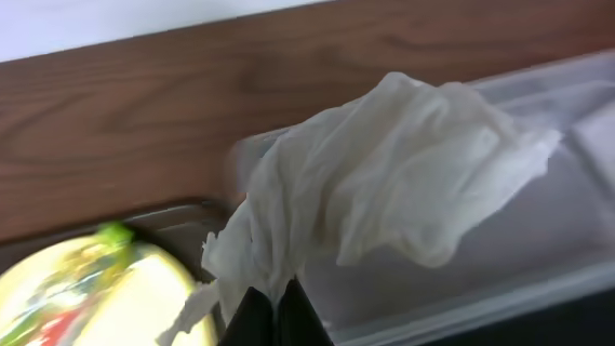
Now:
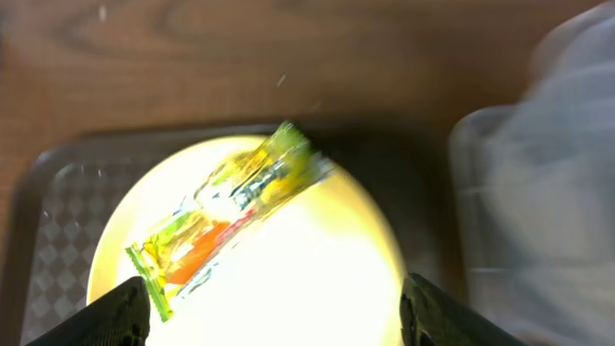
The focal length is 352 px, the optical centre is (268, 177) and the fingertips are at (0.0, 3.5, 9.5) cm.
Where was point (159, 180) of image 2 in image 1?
[1, 290]
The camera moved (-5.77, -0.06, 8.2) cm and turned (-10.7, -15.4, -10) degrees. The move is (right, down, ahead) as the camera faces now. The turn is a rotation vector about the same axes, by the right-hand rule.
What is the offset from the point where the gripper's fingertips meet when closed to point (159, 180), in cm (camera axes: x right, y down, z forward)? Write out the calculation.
Same point in image 1: (1, 290)
Lens distortion: small, but there's too little parallax to triangulate reliably
Estimated depth ≈ 22.7 cm
Right of the camera = (x − centre x) × depth ÷ focal length = (159 − 268) × 22.7 ÷ 352 = -7.0 cm
Down from the camera = (y − centre y) × depth ÷ focal length = (180 − 177) × 22.7 ÷ 352 = 0.2 cm
Offset = (right, down, depth) − fingertips = (-7.0, 0.2, 22.7) − (0.0, 3.5, 9.5) = (-7.0, -3.3, 13.2) cm
Between the fingers? no
